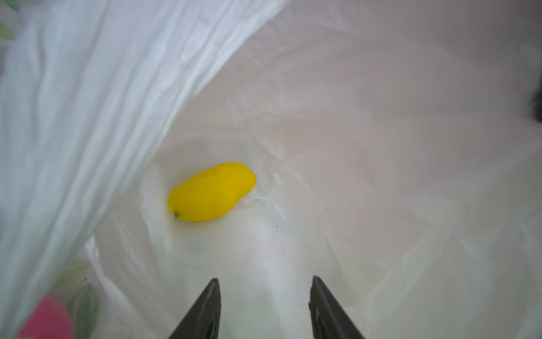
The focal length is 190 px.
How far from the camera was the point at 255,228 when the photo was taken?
283 millimetres

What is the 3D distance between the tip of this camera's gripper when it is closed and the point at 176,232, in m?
0.151

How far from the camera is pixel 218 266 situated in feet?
0.730

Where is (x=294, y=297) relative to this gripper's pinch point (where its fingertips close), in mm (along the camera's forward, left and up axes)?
(177, -42, -106)

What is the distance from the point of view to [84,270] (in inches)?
5.85

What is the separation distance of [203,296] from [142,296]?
0.420ft

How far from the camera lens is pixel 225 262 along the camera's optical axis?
23.0 cm

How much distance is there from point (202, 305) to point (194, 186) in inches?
6.09

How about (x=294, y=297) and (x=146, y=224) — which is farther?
(x=294, y=297)

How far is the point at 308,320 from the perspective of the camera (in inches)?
10.58

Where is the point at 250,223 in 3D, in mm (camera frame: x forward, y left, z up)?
(281, 22, -60)

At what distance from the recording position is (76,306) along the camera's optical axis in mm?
137

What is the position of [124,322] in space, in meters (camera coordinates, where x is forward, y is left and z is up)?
(0.150, 0.112, -0.105)

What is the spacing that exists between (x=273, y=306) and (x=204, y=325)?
0.205 metres

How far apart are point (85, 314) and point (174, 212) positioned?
0.096 meters

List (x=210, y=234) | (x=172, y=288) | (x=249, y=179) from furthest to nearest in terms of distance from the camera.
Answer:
(x=249, y=179)
(x=210, y=234)
(x=172, y=288)

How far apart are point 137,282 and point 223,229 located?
4.06 inches

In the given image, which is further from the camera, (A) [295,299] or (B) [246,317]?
(A) [295,299]

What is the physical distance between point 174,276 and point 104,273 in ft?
0.183

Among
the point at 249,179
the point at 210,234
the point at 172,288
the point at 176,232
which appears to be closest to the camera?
the point at 172,288

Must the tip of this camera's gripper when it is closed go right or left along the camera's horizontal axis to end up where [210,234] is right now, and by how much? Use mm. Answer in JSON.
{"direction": "left", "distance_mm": 67}

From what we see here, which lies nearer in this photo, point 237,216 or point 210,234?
point 210,234

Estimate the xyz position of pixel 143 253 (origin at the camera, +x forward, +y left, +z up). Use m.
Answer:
(0.180, 0.116, -0.065)

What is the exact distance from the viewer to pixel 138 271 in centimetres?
17.1

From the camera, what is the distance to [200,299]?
0.077 m

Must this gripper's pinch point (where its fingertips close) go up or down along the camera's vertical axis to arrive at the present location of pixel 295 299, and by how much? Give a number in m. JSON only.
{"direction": "down", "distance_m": 0.109}

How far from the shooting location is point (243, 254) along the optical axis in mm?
251
